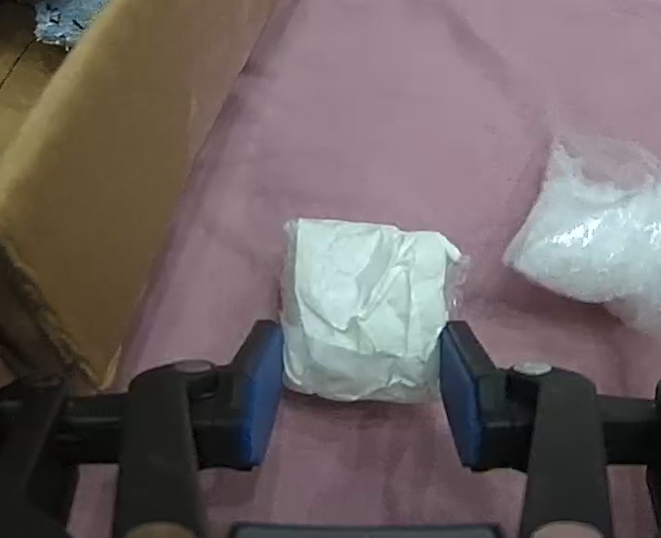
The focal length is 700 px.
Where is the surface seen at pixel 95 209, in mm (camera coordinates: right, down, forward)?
(-42, -10, 119)

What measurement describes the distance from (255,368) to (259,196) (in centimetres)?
9.6

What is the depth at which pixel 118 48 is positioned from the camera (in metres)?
0.109

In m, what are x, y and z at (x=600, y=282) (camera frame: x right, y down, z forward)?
(0.069, 0.005, 0.171)

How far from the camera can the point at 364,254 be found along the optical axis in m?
0.157

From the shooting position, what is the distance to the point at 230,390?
107 millimetres

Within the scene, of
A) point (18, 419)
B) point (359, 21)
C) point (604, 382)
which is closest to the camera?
point (18, 419)

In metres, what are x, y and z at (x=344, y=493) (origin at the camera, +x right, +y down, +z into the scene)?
(0.003, 0.056, 0.168)

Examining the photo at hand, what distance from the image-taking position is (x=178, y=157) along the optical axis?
0.525ft

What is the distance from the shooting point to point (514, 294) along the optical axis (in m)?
0.197

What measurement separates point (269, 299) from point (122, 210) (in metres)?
0.064

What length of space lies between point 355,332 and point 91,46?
82 mm

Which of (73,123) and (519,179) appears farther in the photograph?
(519,179)

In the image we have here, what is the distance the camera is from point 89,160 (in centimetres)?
11.1

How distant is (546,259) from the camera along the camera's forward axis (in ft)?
0.567

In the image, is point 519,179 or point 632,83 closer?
point 519,179

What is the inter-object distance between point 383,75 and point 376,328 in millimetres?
111

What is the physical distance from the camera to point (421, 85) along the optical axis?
0.751ft

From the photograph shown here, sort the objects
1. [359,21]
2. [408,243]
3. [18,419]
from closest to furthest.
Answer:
1. [18,419]
2. [408,243]
3. [359,21]

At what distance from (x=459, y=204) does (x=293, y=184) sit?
0.051m

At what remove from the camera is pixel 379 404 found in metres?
0.179

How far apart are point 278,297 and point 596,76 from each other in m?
0.149

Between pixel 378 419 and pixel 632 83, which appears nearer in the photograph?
pixel 378 419
